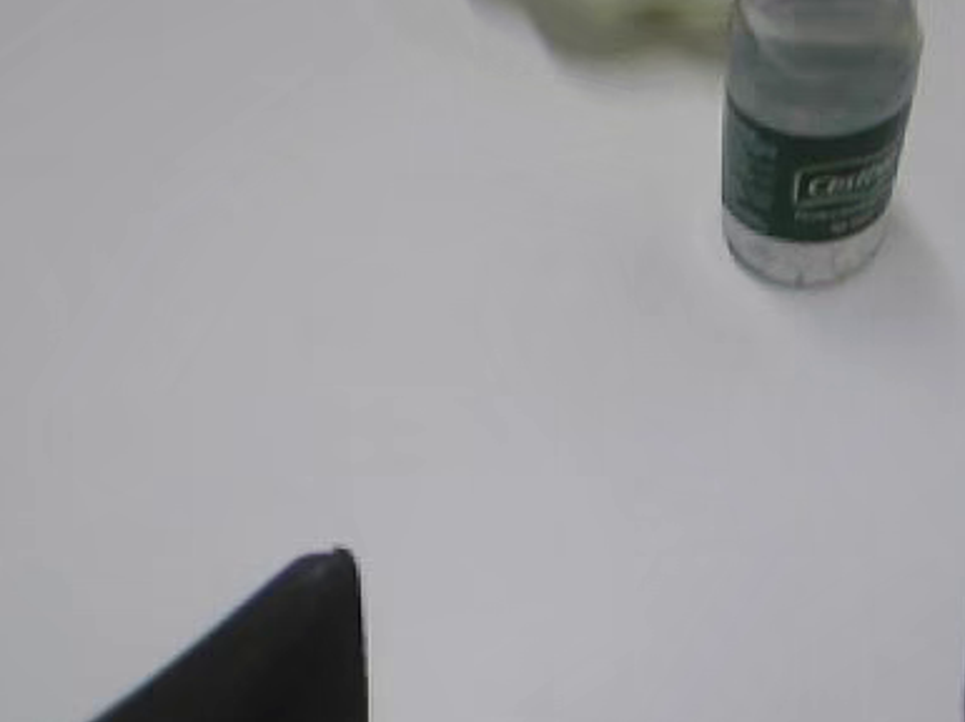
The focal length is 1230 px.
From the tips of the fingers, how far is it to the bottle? around 26.2 cm
